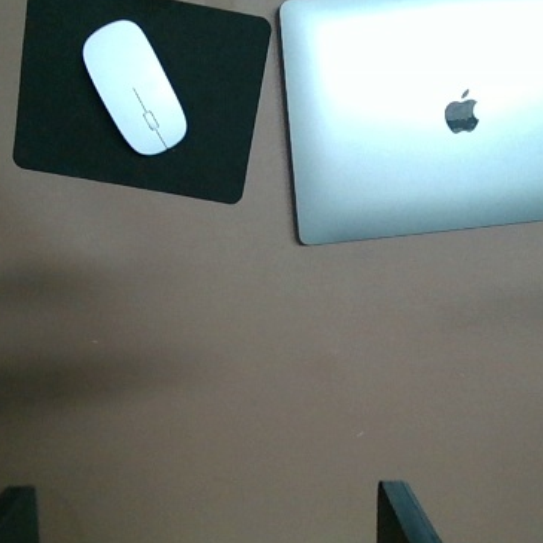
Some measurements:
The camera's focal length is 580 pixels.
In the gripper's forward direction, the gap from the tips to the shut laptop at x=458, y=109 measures 0.358 meters.
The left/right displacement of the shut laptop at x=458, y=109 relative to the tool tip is 0.196 meters right.
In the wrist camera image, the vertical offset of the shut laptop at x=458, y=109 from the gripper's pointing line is 0.180 meters up.
